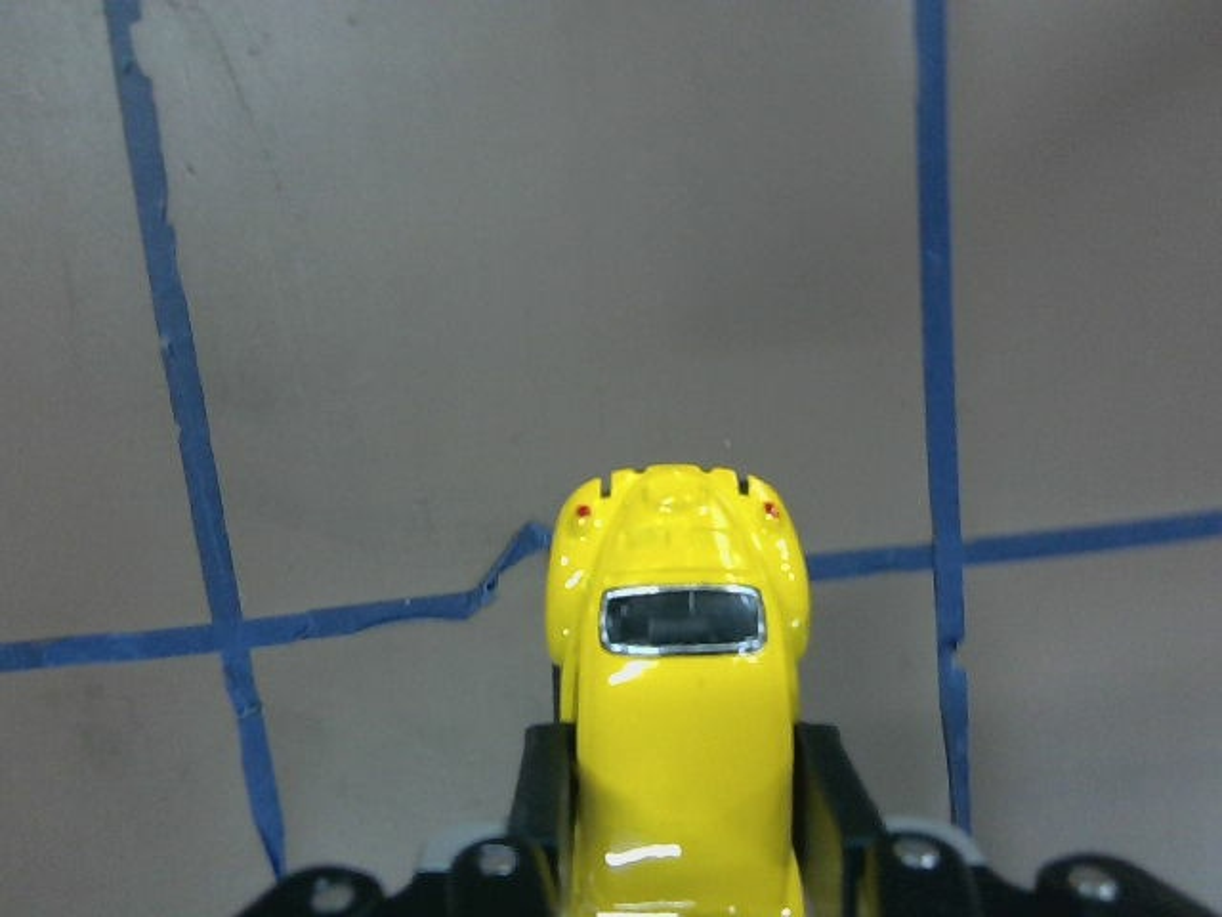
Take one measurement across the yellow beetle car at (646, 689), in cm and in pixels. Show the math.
Actual size ~ 4.3 cm
Endpoints: (557, 689), (796, 691)
Size in pixels = sqrt((796 - 557)**2 + (691 - 689)**2) = 239 px
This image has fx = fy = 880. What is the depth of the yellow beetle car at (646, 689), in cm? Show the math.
Distance from the camera = focal length * actual size / size in pixels = 880 * 4.3 / 239 = 15.8 cm
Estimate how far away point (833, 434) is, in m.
0.287
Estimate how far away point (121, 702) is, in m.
0.292
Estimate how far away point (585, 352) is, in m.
0.280
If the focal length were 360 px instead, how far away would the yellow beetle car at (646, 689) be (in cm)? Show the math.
Distance from the camera = focal length * actual size / size in pixels = 360 * 4.3 / 239 = 6.5 cm
